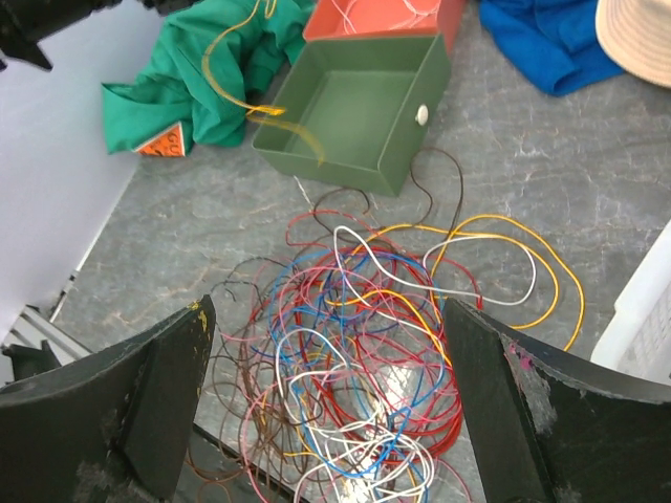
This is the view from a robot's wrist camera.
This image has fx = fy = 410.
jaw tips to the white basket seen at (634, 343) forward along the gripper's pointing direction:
0.037 m.
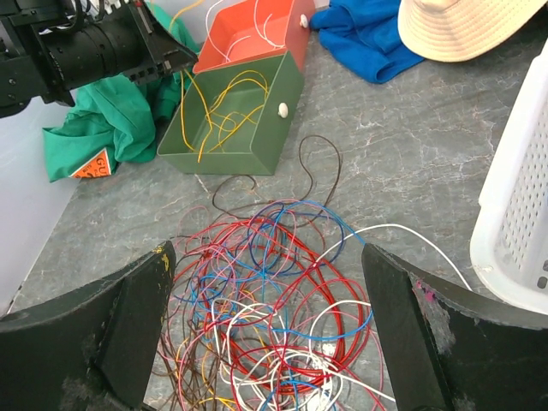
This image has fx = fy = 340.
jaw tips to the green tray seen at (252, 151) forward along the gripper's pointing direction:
0.256 m.
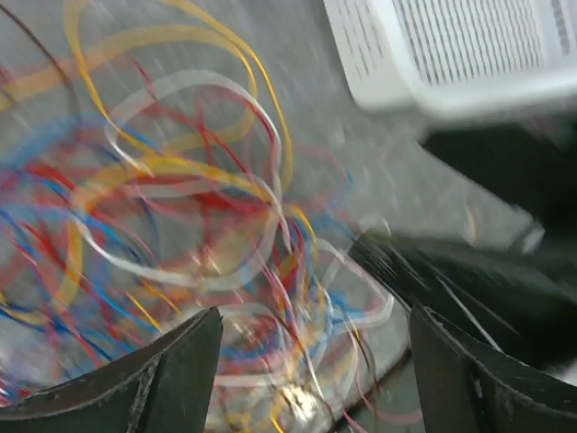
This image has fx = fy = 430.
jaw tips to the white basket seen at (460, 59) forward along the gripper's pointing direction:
0.326 m.
